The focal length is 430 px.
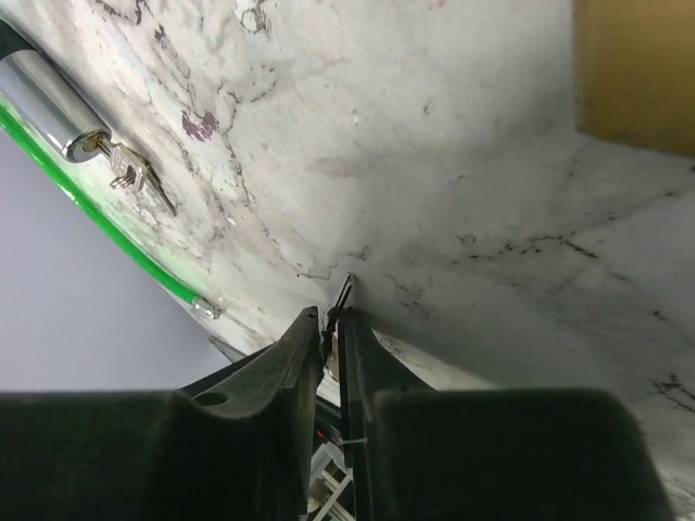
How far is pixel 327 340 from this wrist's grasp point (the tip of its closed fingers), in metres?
0.01

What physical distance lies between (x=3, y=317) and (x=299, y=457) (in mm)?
642

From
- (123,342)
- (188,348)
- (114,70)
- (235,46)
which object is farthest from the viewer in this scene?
(188,348)

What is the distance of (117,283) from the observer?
622 mm

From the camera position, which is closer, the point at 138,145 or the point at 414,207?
the point at 414,207

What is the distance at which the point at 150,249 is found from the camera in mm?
385

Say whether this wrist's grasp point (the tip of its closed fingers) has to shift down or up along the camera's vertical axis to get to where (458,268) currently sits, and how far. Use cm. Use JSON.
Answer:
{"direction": "up", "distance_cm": 1.8}

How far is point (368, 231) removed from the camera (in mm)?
102

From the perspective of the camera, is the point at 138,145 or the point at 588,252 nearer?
the point at 588,252

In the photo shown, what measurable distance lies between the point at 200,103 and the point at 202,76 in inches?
0.49

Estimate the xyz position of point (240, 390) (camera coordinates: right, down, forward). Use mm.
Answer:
(-21, 24, 81)

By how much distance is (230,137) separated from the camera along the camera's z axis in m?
0.11

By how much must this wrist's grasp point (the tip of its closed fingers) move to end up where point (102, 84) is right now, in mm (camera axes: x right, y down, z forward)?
(-83, -84, 2)

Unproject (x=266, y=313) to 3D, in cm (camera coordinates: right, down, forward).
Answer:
(-5.0, 2.9, 25.2)

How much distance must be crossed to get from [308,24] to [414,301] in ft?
0.23

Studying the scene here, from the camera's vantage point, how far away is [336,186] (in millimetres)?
97

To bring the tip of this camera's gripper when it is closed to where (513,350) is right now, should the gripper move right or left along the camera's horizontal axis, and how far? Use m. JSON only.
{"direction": "right", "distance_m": 0.043}

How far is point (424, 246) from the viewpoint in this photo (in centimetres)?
9.1

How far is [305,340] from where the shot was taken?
0.11 metres

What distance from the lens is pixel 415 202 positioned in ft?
0.27

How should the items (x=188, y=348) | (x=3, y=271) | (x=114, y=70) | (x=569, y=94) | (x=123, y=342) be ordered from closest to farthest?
(x=569, y=94), (x=114, y=70), (x=3, y=271), (x=123, y=342), (x=188, y=348)

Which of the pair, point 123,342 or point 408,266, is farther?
point 123,342

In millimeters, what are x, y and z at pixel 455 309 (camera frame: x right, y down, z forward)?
(25, 11, 102)

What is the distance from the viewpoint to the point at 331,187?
0.10m

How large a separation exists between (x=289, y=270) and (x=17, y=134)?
36.0 centimetres

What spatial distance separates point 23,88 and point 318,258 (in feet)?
0.44
